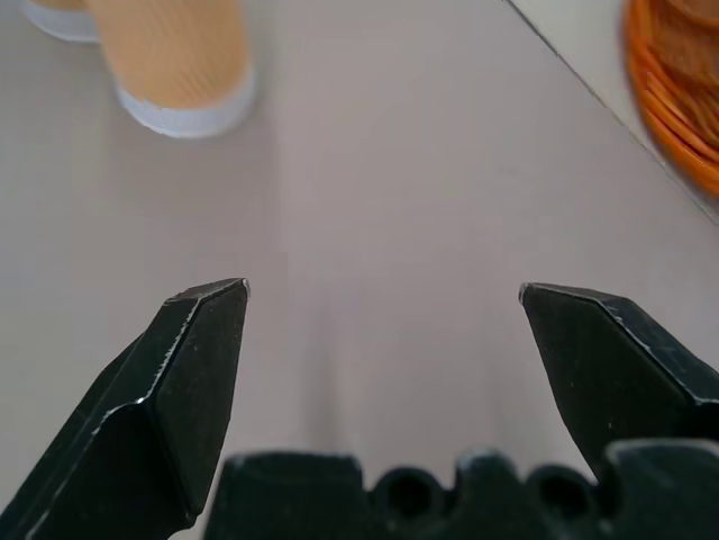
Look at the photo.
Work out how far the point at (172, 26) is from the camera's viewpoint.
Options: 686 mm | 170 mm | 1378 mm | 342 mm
170 mm
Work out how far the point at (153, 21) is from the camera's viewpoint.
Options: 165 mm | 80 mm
165 mm
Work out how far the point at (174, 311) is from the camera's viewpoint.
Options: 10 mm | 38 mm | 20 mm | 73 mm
73 mm
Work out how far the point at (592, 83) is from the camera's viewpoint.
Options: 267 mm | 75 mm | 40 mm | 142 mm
267 mm
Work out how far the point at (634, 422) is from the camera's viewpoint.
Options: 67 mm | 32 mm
67 mm
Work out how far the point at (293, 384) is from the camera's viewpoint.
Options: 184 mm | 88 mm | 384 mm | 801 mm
184 mm
